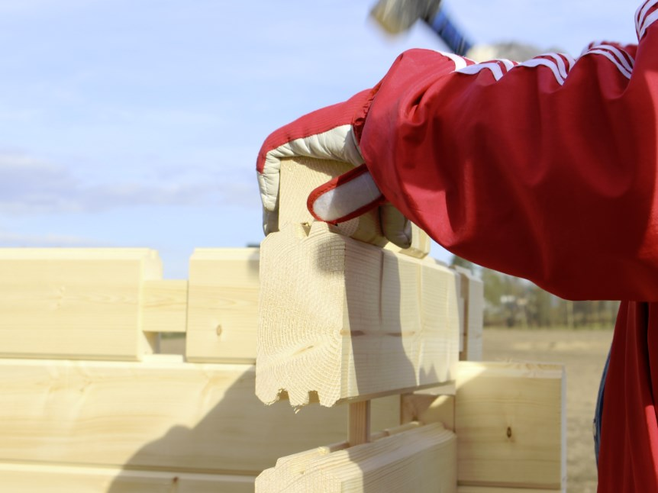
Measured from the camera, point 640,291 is 3 feet away.
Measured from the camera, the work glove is 4 feet away.
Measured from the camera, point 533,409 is 5 feet away.
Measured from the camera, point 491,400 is 5 feet away.
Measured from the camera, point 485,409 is 5 feet away.
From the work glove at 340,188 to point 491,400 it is 2 feet.
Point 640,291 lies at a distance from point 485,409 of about 2 feet.
